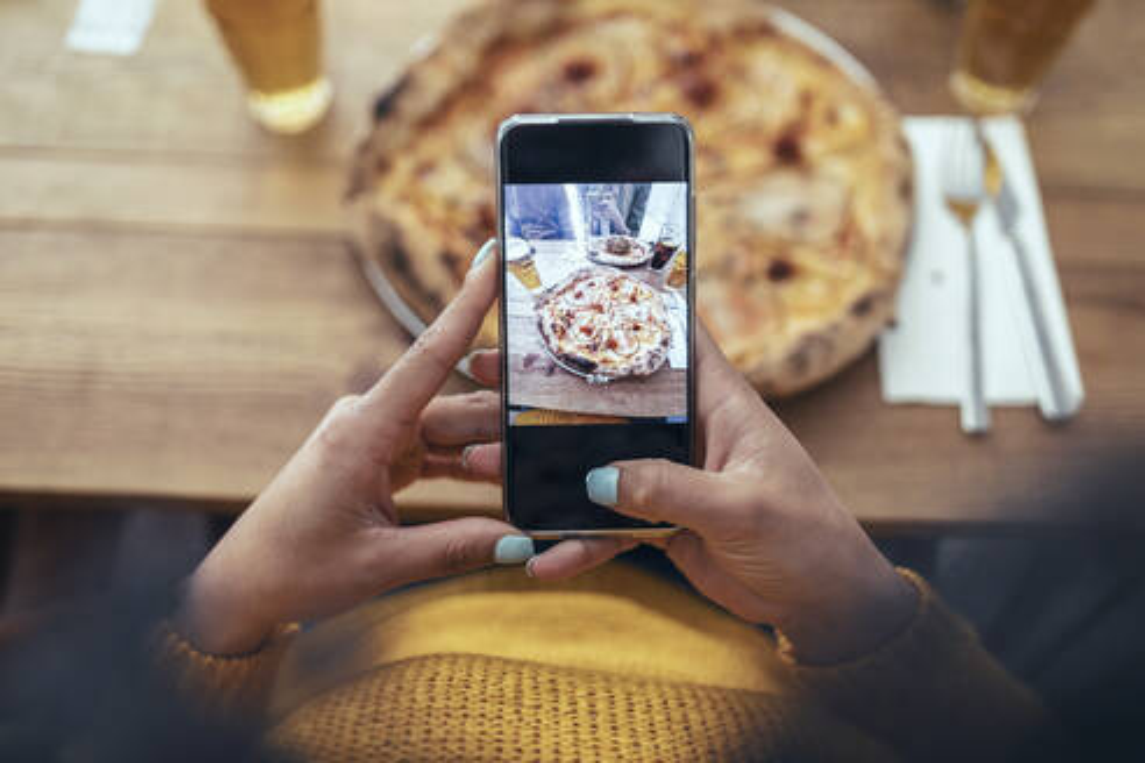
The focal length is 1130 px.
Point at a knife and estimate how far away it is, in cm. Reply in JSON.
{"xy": [1034, 310], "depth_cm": 62.0}
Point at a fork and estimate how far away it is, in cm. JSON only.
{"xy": [966, 212], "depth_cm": 64.3}
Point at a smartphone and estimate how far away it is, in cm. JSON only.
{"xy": [592, 310], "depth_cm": 45.9}
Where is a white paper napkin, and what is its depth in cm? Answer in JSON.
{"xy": [943, 287], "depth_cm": 63.3}
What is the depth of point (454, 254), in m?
0.61
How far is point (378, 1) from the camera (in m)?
0.73
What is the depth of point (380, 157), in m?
0.64
